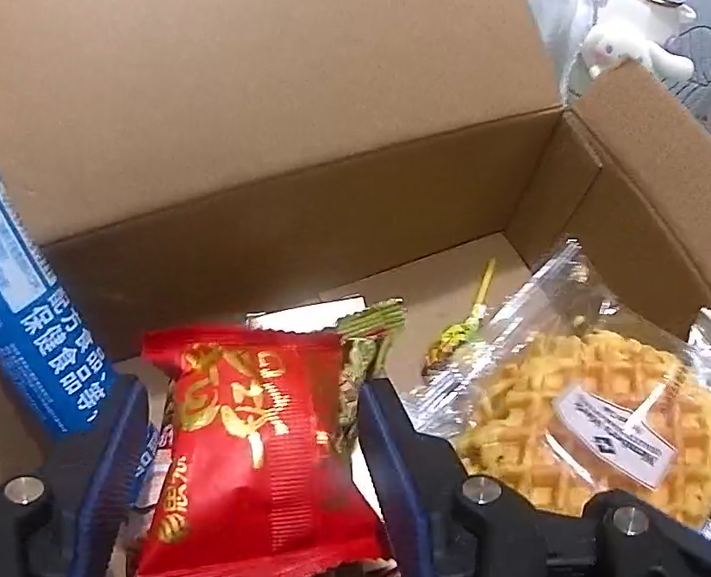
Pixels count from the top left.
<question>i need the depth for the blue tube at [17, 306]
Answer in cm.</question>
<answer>11.5 centimeters</answer>
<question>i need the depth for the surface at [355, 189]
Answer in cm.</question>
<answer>18.4 centimeters</answer>
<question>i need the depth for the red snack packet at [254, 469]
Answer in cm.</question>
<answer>9.0 centimeters</answer>
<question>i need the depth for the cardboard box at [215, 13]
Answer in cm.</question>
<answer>14.7 centimeters</answer>
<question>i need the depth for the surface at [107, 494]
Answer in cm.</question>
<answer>7.8 centimeters</answer>
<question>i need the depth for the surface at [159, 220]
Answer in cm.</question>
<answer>15.0 centimeters</answer>
